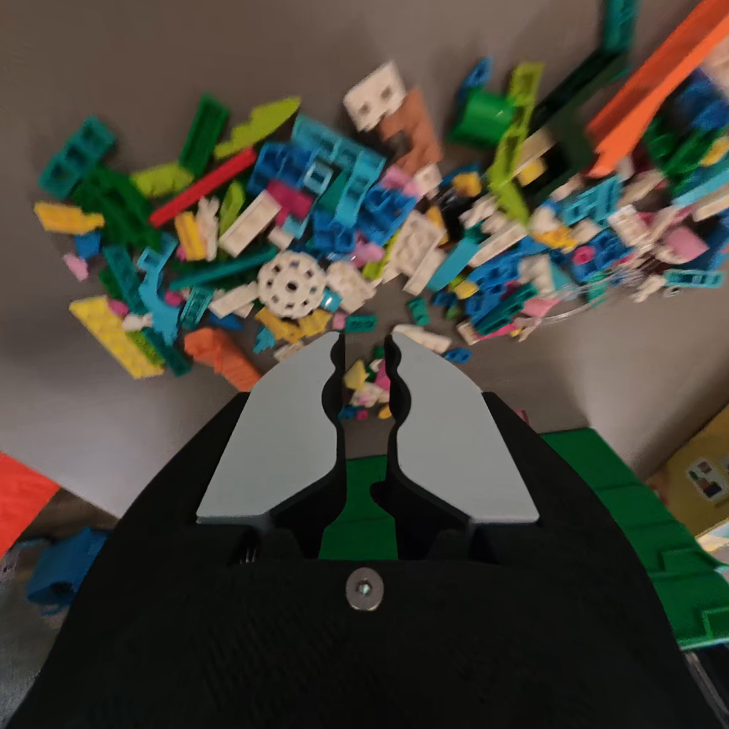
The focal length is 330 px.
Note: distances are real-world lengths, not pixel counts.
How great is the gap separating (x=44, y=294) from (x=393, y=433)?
170 millimetres

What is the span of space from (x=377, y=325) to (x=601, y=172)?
0.109 meters

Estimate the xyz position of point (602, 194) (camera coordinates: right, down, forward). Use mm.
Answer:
(93, -66, 127)

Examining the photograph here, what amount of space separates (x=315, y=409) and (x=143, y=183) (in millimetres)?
104

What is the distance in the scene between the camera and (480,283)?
0.147m

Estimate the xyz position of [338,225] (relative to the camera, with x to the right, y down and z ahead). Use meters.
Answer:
(-0.010, -0.054, 0.128)

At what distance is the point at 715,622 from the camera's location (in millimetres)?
173

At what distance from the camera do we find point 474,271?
14.4 centimetres

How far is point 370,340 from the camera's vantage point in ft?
0.601

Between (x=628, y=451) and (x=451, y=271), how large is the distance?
0.283 metres

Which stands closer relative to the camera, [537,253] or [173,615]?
[173,615]

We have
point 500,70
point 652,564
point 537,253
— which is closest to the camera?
point 500,70

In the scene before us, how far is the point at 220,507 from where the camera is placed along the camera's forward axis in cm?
6.6

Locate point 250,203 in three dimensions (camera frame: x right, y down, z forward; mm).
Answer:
(-43, -61, 124)

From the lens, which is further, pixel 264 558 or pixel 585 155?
pixel 585 155

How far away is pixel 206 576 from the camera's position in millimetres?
52

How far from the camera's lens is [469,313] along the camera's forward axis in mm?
176

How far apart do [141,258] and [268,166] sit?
0.207ft

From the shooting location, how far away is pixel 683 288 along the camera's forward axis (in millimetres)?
177

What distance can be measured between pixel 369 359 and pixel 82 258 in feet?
0.446

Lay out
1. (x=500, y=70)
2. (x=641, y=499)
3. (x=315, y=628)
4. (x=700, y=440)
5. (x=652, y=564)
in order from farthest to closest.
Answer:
(x=700, y=440) → (x=641, y=499) → (x=652, y=564) → (x=500, y=70) → (x=315, y=628)

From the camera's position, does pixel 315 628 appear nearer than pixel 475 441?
Yes

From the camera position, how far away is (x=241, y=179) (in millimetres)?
120
